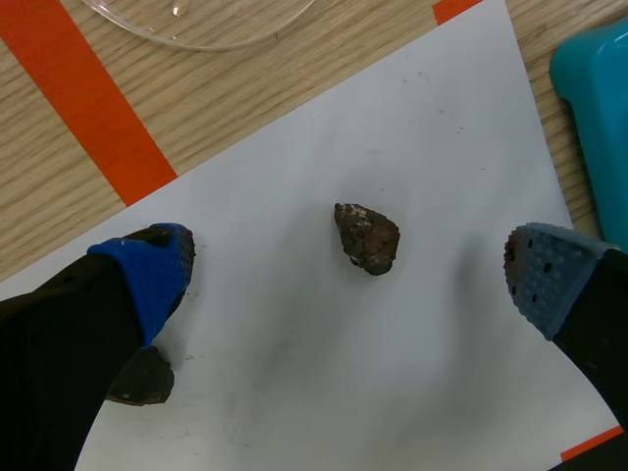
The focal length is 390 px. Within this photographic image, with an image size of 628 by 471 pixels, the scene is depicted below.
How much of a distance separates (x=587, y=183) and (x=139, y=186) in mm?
160

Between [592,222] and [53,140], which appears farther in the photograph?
[592,222]

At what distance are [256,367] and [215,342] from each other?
1.9cm

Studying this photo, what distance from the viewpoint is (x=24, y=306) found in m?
0.060

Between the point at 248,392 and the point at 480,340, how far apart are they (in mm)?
98

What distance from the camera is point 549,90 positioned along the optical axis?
0.429ft

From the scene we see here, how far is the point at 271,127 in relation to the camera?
0.407ft

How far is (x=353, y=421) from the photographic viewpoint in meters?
0.166

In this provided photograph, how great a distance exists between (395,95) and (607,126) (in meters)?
0.066

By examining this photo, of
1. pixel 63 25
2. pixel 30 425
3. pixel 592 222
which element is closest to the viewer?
pixel 30 425

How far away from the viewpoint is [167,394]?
141 millimetres

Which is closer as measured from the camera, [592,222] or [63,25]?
[63,25]

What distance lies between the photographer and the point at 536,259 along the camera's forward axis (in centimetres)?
9.7

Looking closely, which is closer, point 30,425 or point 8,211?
point 30,425

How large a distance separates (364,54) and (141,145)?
76 mm

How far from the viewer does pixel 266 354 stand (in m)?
0.150

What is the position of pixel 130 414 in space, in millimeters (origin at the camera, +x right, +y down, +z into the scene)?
(-74, 68, 152)

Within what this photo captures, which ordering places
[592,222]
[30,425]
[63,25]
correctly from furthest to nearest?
[592,222] > [63,25] > [30,425]

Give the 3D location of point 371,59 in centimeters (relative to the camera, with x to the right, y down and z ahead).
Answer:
(1.7, -5.8, 12.1)

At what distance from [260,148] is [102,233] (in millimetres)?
60

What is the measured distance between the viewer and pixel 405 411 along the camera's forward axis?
168 millimetres

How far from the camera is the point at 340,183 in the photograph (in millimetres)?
133

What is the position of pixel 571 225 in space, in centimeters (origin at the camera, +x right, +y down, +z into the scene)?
(9.9, -0.7, 14.8)
